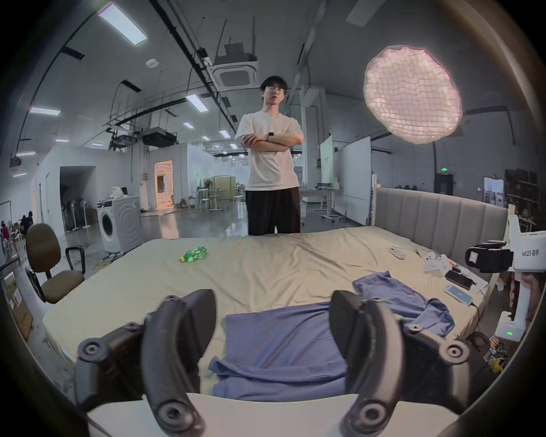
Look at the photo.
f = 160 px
The surface at (227, 140) is at a depth of 7.08 meters.
In this image, the depth of the surface at (378, 214) is roughly 1.24 meters.
Measured point to point, the surface at (227, 140) and the surface at (323, 274) are 7.98 meters apart.
The surface at (211, 149) sits 7.06 meters from the camera.
The distance between the camera and the surface at (134, 246) comes out to 2.01 meters.
From where the picture was taken, the surface at (392, 124) is about 1.01 meters away.
Between the surface at (337, 113) and the surface at (323, 274), the object deeper in the scene is the surface at (337, 113).
A straight line from the surface at (378, 214) to the surface at (392, 124) would be 0.83 meters long.
